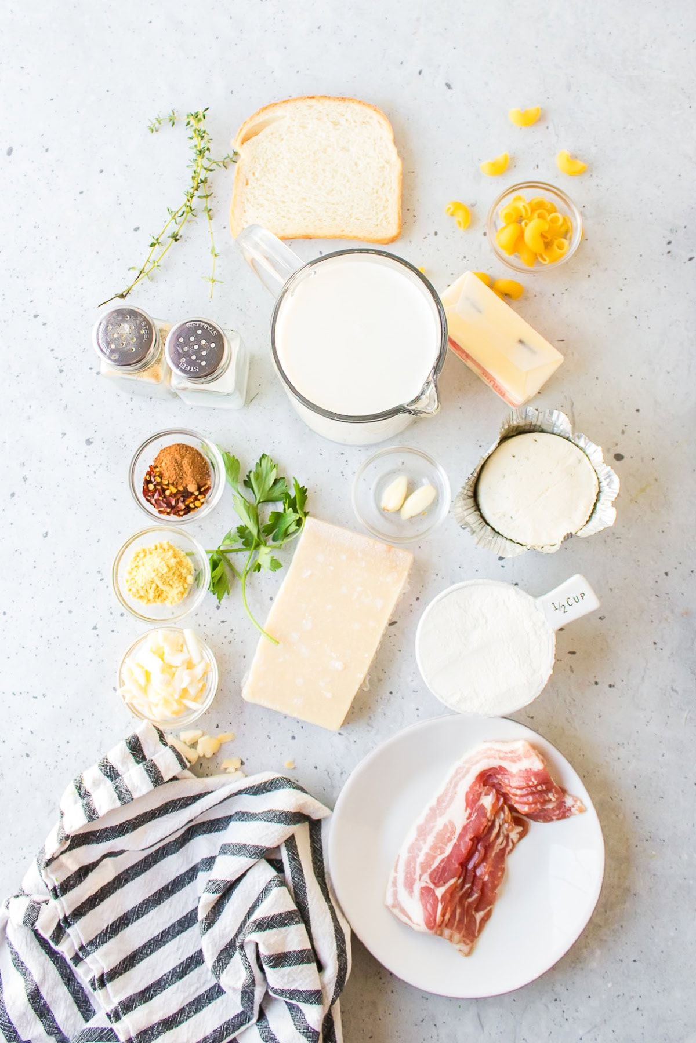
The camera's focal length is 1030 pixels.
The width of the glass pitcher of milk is 110 mm.
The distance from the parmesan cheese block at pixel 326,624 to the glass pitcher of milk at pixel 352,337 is 203 mm.
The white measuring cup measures 93 mm across.
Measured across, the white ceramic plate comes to 187 mm.
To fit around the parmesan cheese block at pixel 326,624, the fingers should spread 78 mm.
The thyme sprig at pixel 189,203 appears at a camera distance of 739 mm.
